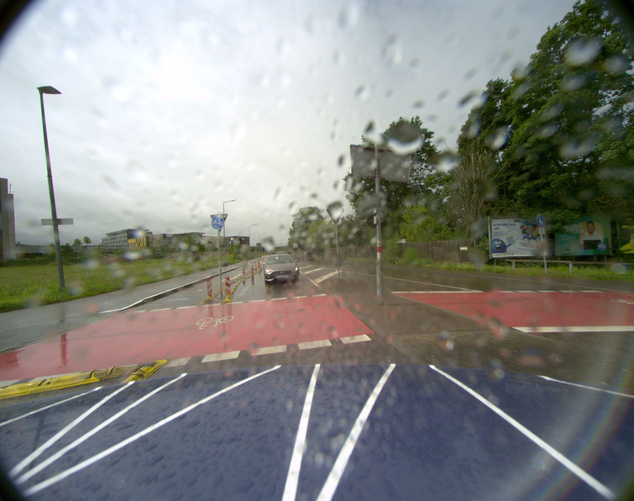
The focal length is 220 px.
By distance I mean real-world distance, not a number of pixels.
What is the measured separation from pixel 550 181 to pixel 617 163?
2.30m

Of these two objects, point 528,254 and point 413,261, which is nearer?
point 528,254

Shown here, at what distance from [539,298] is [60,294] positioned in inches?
983

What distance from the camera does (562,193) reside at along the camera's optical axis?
12642 millimetres

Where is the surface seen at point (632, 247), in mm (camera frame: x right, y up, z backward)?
(20656, 388, -14634)

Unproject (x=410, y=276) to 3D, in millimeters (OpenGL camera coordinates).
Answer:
(8097, -2018, -19583)

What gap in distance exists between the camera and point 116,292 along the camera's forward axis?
10.3 meters

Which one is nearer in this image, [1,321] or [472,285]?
[1,321]

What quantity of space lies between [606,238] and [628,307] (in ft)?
45.5

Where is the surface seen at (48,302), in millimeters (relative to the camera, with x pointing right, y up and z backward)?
(-9676, -1760, -7982)

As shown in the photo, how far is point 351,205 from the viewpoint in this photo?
3991 cm

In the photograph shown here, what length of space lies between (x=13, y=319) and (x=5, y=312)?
2.96ft

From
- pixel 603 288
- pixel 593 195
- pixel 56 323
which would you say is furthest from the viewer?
pixel 593 195

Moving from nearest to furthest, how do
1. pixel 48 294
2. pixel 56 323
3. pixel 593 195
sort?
pixel 56 323
pixel 48 294
pixel 593 195

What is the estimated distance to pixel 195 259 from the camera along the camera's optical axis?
38.4 m

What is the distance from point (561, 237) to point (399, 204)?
2636 cm

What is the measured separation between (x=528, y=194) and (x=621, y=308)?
995 cm

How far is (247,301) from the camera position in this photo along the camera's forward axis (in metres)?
7.71

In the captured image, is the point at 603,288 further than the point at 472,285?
No

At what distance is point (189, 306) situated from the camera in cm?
774

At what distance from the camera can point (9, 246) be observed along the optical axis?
59.6m

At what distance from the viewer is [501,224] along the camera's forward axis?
1412 centimetres

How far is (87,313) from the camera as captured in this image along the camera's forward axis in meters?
7.00
